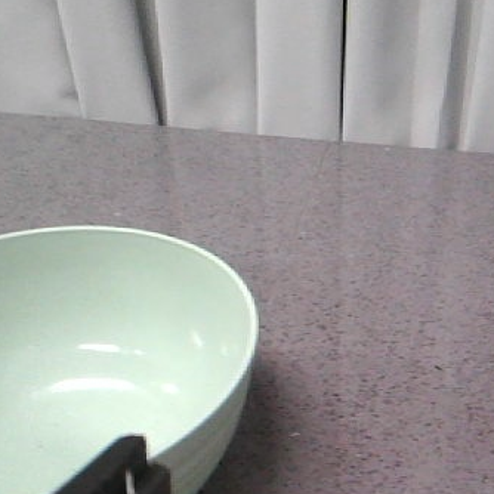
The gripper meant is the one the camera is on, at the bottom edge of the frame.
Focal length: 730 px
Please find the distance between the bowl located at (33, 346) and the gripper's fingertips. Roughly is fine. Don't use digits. Thirty-five centimetres.
